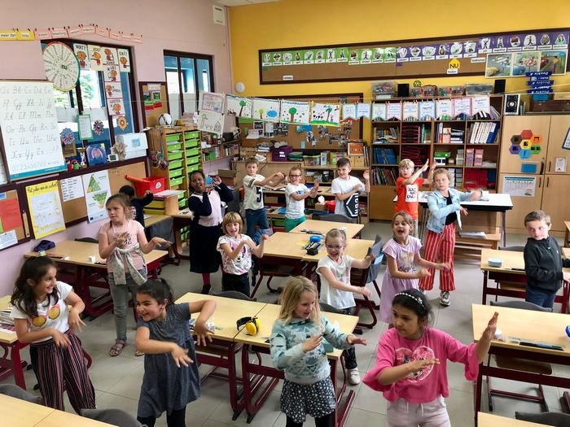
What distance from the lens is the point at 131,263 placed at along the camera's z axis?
14.0 ft

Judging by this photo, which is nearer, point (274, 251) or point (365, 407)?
point (365, 407)

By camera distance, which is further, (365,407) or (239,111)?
(239,111)

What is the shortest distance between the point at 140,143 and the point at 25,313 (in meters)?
4.16

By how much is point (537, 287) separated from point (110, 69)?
5.73 m

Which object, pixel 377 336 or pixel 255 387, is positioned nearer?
pixel 255 387

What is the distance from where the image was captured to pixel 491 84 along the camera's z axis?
757cm

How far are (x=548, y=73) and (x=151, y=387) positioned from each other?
24.1 ft

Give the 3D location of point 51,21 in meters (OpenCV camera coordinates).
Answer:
(-2.69, -2.22, 5.25)

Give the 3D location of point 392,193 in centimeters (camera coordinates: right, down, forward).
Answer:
(195, -36, 827)

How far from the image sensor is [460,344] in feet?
7.47

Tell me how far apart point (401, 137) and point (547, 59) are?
8.27 feet

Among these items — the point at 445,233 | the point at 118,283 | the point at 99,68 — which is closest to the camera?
the point at 118,283

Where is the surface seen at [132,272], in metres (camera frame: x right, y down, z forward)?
(-1.44, 0.56, 4.28)

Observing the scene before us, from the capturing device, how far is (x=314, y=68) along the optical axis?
8.64m

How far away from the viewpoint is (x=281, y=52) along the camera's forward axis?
347 inches

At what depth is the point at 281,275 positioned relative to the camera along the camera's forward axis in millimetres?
5082

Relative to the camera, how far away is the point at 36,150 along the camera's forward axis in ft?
16.7

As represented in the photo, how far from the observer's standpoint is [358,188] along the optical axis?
19.9ft

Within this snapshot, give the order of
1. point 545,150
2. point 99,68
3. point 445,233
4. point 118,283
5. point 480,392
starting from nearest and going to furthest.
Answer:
1. point 480,392
2. point 118,283
3. point 445,233
4. point 99,68
5. point 545,150

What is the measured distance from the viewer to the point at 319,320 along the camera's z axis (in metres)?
2.50

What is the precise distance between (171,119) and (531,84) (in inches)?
227

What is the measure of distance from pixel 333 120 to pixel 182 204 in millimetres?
2803
